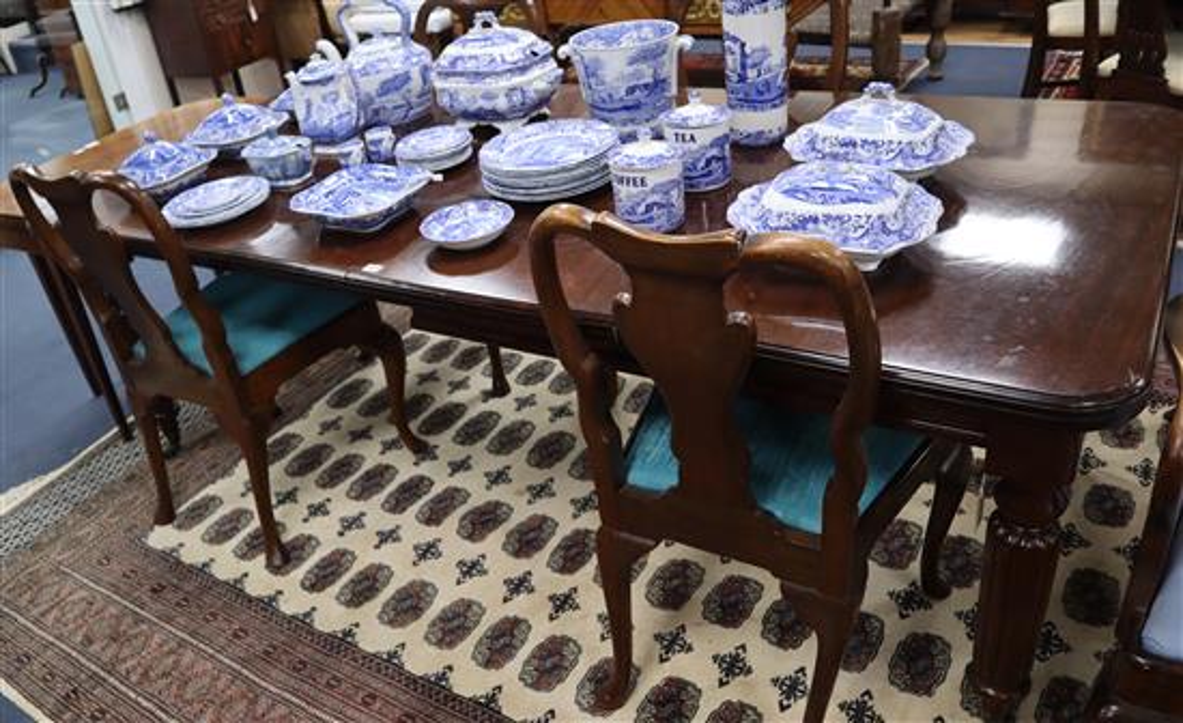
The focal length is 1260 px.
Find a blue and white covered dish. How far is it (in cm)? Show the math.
Position in the image: (842, 209)
Endpoints: (736, 199), (938, 218)
Apparent size = √((938 - 736)² + (218 - 199)²) = 203 px
Actual size ≈ 30.0 cm
Depth = focal length · actual size / apparent size = 1260 · 30.0 / 203 = 186.2 cm
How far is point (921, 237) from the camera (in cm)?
182.6
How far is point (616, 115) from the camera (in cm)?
236.3
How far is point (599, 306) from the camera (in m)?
1.866
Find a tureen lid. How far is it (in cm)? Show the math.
Position in the image: (835, 190)
Endpoints: (764, 190), (908, 188)
Apparent size = √((908 - 764)² + (190 - 188)²) = 144 px
Actual size ≈ 21.5 cm
Depth = focal length · actual size / apparent size = 1260 · 21.5 / 144 = 188.1 cm
